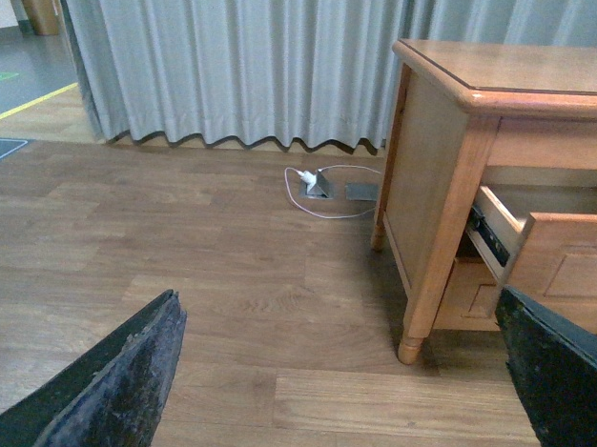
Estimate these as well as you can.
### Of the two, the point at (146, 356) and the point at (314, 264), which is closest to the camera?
point at (146, 356)

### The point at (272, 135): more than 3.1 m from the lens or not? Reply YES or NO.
NO

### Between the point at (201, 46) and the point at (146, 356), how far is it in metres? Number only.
1.46

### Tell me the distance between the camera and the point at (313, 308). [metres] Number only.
0.85

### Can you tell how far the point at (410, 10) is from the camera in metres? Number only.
1.26

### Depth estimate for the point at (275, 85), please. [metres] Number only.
1.43

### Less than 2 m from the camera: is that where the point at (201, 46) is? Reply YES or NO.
YES

